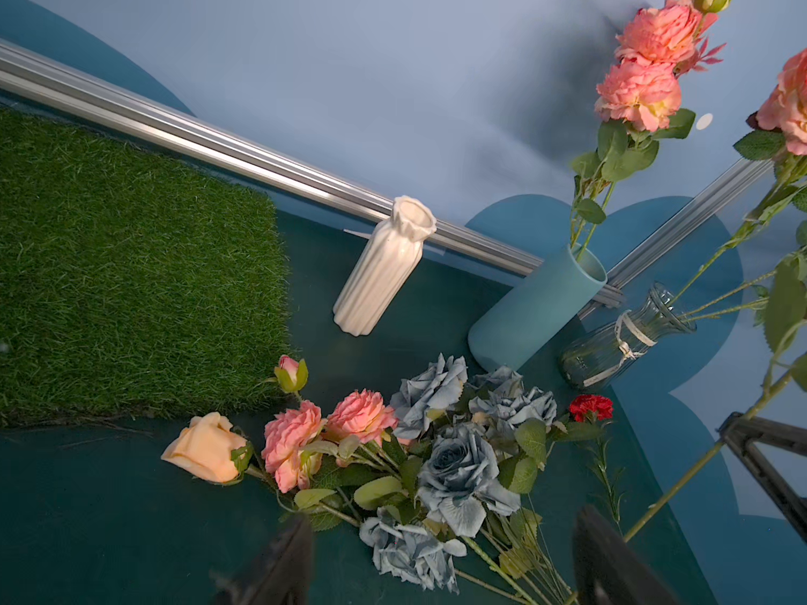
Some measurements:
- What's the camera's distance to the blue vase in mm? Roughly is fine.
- 490 mm.
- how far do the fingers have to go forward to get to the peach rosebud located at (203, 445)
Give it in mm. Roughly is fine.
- 140 mm.
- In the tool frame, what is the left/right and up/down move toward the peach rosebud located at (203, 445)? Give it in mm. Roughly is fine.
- Left: 182 mm, then down: 123 mm.
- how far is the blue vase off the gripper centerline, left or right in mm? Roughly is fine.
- Right: 118 mm.
